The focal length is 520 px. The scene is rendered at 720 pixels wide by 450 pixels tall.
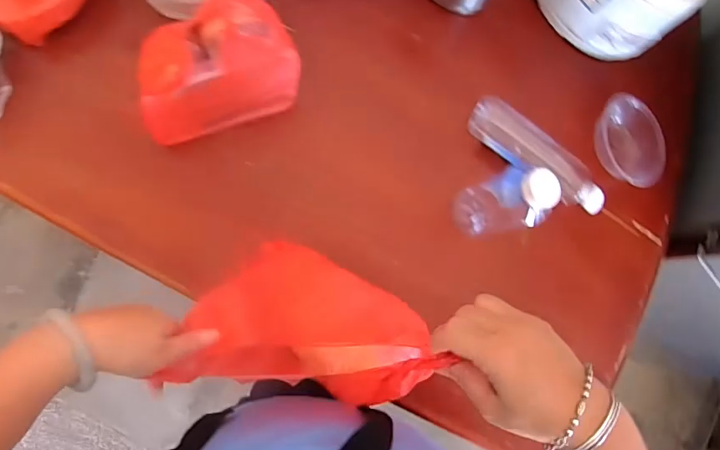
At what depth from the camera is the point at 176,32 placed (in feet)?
1.613

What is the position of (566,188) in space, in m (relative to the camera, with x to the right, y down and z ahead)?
(0.276, -0.050, 0.637)

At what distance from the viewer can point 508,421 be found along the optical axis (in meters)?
0.313

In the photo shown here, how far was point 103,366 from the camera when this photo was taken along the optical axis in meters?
0.329

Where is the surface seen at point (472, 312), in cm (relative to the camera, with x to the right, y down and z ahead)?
(7.9, 5.8, 34.5)

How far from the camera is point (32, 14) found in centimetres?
50.4

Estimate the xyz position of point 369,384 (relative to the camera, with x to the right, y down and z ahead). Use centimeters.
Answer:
(1.1, 13.1, 41.7)

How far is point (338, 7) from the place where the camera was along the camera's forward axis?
2.076 ft

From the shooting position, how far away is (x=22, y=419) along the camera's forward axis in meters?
0.277

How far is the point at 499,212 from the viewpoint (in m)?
0.628

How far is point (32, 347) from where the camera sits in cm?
28.6

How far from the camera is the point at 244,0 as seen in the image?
1.572 feet
